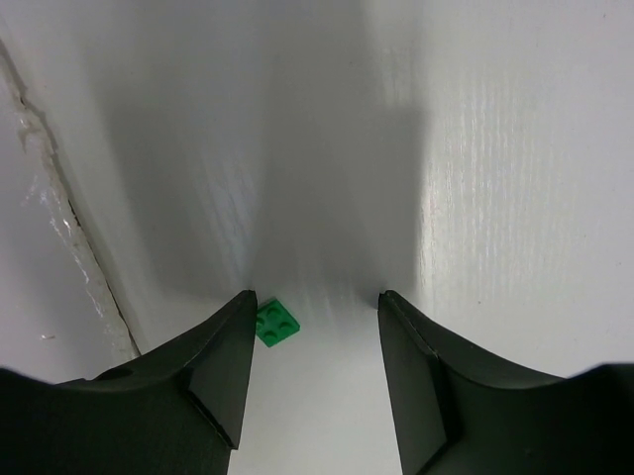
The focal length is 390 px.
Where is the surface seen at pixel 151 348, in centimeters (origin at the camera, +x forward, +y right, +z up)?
(15.5, -6.9, -4.3)

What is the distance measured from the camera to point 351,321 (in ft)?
0.484

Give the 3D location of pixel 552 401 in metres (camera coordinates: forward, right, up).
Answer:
(0.044, 0.026, -0.018)

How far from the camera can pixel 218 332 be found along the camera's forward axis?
0.102 meters

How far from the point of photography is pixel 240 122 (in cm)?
11.7

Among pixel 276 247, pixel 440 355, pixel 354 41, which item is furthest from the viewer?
pixel 276 247

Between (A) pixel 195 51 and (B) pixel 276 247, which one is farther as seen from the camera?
(B) pixel 276 247

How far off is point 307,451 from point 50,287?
129 millimetres

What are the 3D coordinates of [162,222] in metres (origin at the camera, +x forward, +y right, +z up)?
(0.131, -0.054, 0.007)

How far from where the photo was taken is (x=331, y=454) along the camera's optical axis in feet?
0.594

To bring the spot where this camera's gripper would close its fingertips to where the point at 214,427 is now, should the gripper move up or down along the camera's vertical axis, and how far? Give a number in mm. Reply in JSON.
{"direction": "down", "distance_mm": 21}

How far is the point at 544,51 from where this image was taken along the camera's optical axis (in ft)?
0.351

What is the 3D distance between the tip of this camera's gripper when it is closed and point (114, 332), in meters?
0.080

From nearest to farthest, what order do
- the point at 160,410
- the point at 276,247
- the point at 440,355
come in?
1. the point at 160,410
2. the point at 440,355
3. the point at 276,247

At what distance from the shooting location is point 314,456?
18.2cm

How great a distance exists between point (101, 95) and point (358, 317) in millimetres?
111

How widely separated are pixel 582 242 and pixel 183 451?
13.5 centimetres

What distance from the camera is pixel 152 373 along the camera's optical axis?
0.073 m

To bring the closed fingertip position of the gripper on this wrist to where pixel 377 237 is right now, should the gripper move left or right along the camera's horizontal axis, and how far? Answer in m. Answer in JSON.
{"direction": "right", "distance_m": 0.021}

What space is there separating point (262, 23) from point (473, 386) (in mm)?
102

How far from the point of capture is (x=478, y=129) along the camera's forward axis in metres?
0.116

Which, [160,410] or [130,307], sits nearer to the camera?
[160,410]

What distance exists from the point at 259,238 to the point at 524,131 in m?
0.090

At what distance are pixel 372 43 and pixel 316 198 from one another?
48mm

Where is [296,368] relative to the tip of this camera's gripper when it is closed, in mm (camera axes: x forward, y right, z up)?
(9, -8, -30)

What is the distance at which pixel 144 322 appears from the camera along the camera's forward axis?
0.150 m
